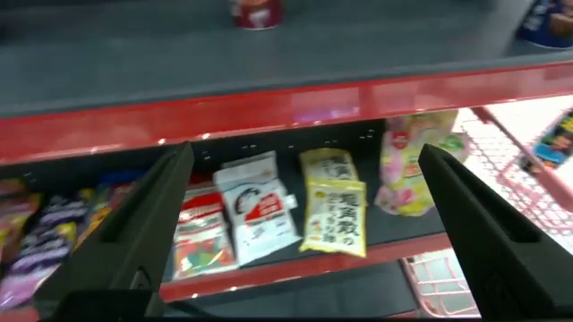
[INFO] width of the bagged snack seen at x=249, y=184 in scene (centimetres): 12.1
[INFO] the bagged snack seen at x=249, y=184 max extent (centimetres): 20.8
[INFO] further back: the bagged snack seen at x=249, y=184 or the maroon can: bagged snack
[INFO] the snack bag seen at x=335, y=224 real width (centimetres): 12.8
